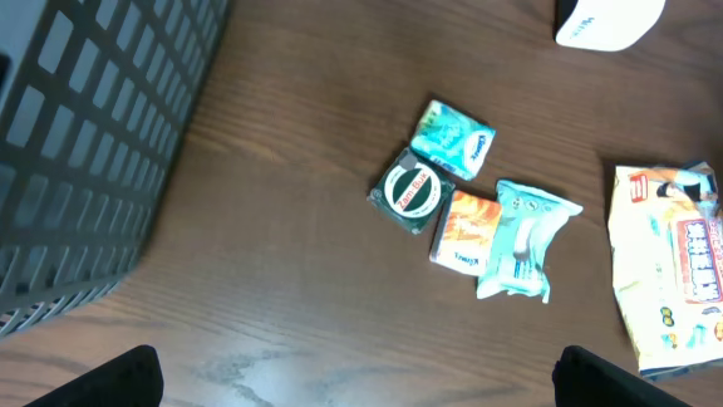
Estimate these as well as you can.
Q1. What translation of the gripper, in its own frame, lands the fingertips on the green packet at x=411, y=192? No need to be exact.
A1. It's 6cm to the right, 8cm down and 31cm forward in the gripper's frame.

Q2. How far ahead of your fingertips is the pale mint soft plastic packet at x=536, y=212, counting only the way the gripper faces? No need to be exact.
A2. Estimated 29cm.

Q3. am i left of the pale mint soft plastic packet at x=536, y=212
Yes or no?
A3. yes

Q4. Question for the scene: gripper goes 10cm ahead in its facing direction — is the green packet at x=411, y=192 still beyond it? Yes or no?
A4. yes

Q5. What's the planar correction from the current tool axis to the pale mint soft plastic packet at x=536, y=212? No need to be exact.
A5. You'd move 18cm to the right and 9cm down.

